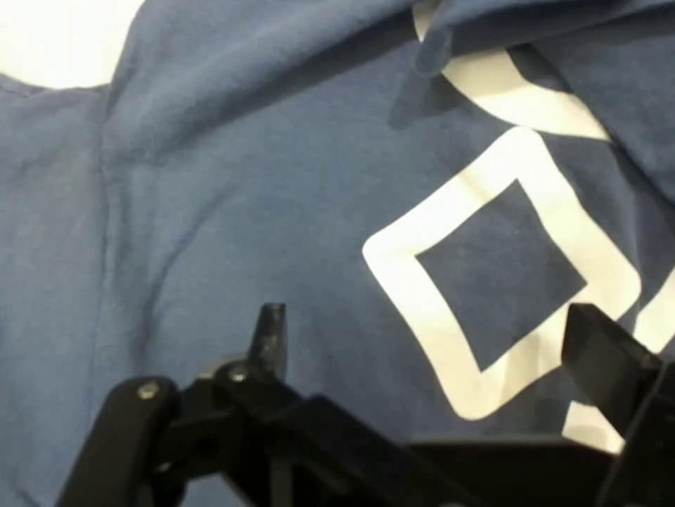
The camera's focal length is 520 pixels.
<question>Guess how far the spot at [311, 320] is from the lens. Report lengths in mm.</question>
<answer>184 mm</answer>
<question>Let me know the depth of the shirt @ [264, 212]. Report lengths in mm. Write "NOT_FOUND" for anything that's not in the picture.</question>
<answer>186 mm</answer>
